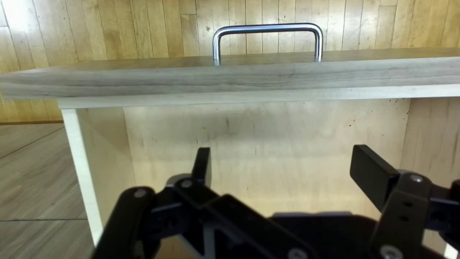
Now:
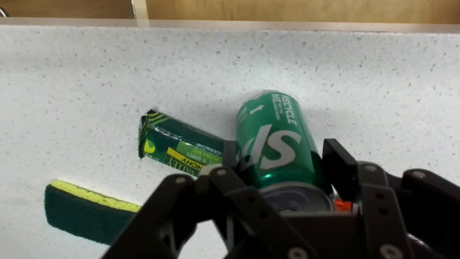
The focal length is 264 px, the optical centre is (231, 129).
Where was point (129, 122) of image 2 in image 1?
out of view
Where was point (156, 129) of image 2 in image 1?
out of view
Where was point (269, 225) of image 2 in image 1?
on the gripper
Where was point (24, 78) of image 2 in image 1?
out of view
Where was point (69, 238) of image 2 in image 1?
out of view
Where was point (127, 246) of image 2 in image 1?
on the gripper
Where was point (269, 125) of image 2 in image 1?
out of view
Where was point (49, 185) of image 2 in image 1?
out of view
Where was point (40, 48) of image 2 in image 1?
out of view
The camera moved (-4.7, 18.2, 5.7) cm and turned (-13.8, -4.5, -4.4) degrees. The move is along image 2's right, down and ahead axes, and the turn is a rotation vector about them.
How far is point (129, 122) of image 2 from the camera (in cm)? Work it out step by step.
Same point in image 1: out of view, so can't triangulate
Estimated depth ≈ 25.2 cm
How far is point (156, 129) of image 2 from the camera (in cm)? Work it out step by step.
Same point in image 1: out of view, so can't triangulate
Estimated depth ≈ 23.3 cm
